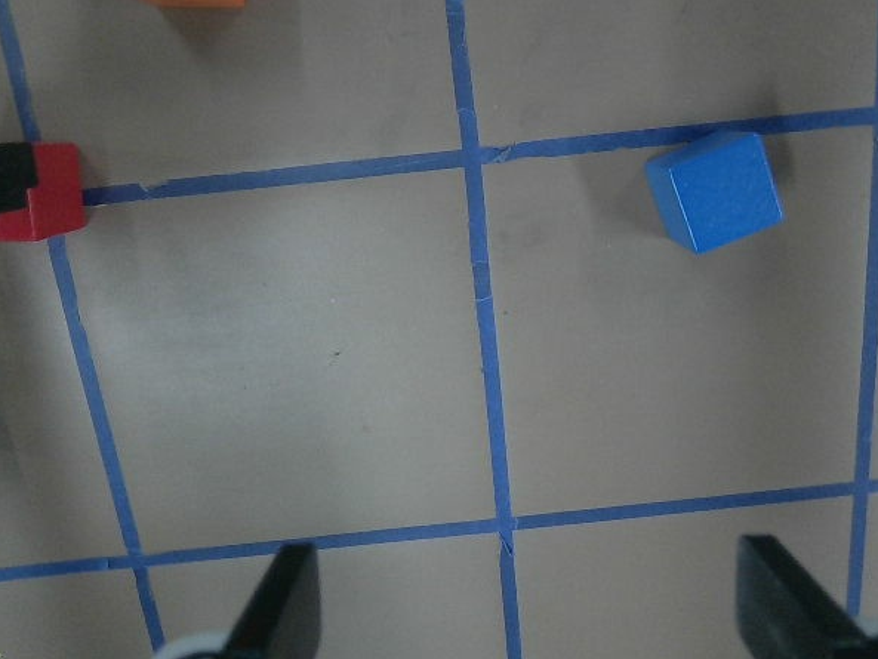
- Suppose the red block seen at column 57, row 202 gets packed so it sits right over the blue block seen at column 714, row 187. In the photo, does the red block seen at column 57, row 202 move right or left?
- right
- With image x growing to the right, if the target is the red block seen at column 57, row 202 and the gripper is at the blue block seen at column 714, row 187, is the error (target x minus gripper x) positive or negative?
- negative
